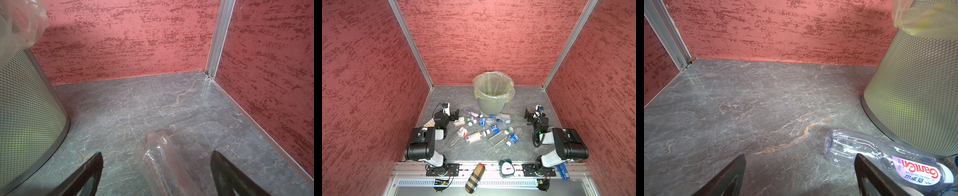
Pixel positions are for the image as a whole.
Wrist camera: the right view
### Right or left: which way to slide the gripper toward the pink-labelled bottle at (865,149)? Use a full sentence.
From the hand's current position, the pink-labelled bottle at (865,149) is to the right.

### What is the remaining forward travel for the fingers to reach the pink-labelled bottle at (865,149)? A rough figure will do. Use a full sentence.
Along the tool axis, the pink-labelled bottle at (865,149) sits beyond the tool tip by 5 centimetres.

